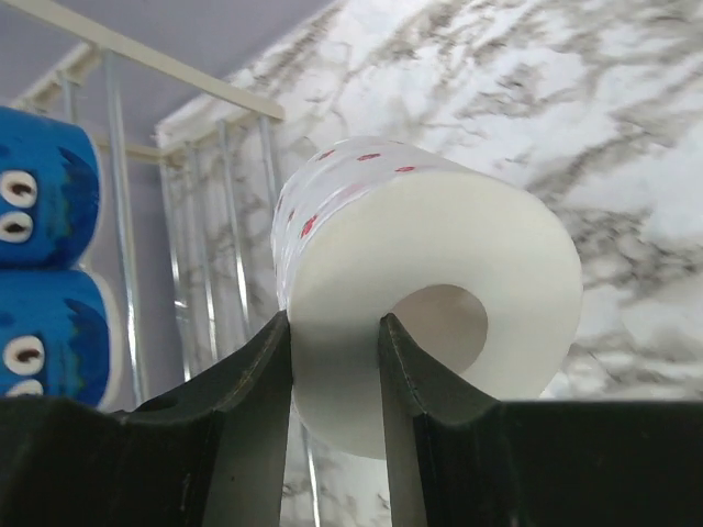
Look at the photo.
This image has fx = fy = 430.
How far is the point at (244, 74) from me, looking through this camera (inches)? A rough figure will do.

Roughly 20 inches

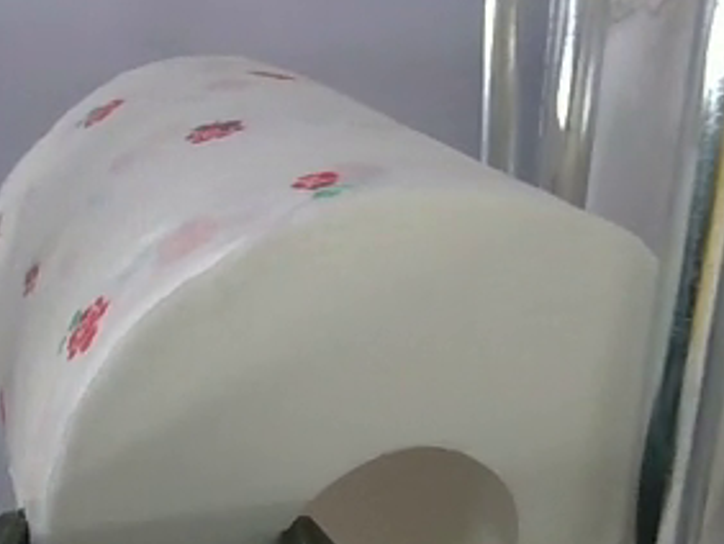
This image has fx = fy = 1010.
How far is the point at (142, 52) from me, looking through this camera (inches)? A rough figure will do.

Roughly 12 inches

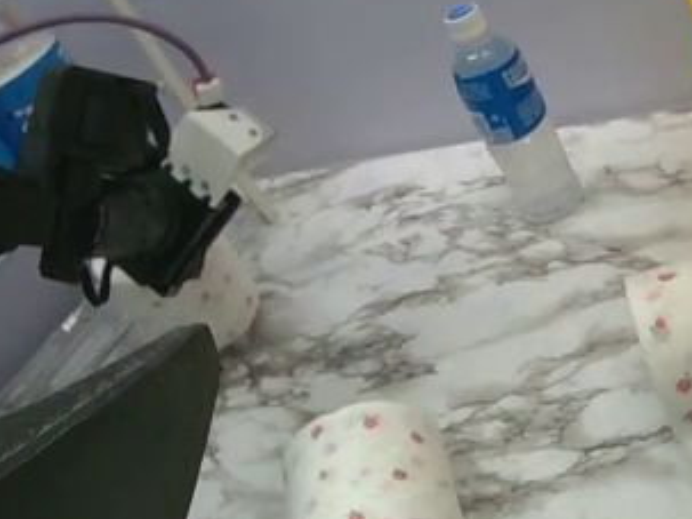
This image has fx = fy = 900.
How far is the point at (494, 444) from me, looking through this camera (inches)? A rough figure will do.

Roughly 25 inches

